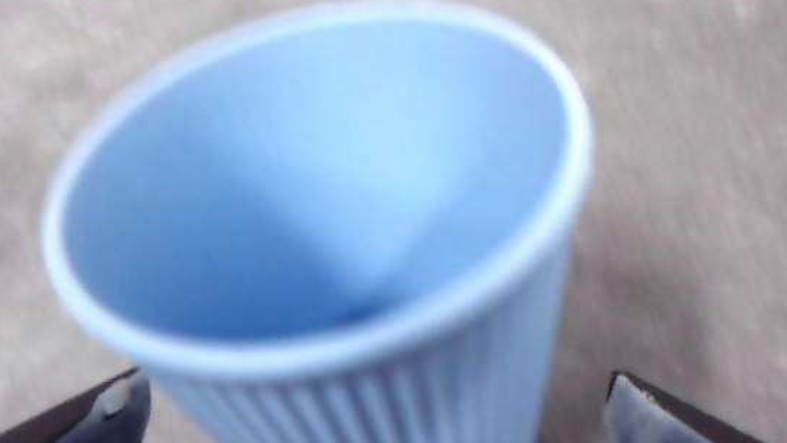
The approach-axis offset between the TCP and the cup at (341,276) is 4 centimeters.
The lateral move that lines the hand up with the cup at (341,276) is 1 centimeter to the left.
